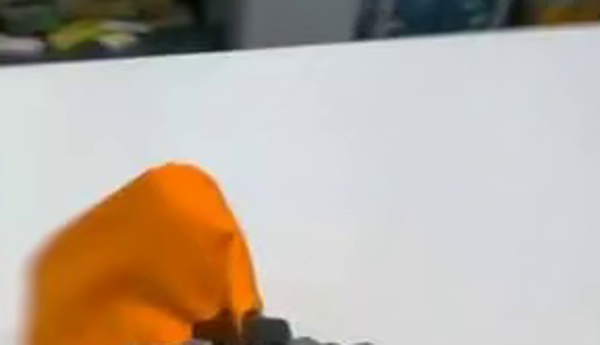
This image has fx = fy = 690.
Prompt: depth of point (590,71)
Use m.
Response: 0.66 m

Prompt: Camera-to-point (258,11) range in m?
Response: 1.71 m

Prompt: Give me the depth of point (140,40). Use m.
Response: 1.83 m

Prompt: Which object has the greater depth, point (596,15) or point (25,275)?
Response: point (596,15)

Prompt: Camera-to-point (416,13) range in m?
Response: 1.89 m

